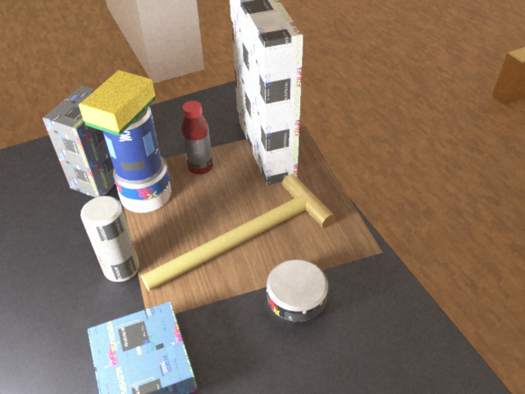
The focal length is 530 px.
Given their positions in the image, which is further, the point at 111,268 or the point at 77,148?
the point at 77,148

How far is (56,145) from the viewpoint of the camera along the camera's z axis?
84.2cm

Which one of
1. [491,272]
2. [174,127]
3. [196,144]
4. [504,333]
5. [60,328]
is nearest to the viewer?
[60,328]

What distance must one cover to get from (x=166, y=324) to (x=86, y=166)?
1.007ft

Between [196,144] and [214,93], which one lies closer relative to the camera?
[196,144]

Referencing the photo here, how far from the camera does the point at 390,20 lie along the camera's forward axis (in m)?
2.698

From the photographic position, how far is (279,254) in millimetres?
812

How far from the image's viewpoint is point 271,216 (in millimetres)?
832

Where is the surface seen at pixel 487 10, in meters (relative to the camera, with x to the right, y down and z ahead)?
(1.165, -0.966, 2.755)

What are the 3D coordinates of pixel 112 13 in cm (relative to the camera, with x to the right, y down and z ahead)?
(-76.9, -94.2, 273.4)

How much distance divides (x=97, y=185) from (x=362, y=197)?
117.4 centimetres

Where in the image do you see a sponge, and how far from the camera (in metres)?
(117, 103), 0.722 metres

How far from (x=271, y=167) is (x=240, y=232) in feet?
0.448

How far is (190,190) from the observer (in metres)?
0.909

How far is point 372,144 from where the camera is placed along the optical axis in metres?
2.057

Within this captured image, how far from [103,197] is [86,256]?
0.147 metres

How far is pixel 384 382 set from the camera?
0.672 meters

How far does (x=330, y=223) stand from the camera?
2.771ft
